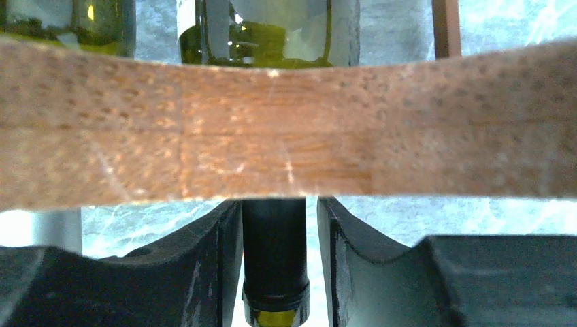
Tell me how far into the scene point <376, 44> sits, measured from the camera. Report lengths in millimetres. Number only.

291

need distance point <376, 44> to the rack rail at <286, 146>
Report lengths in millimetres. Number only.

252

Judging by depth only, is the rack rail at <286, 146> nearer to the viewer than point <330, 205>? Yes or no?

Yes.

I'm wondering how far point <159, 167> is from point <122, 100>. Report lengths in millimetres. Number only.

18

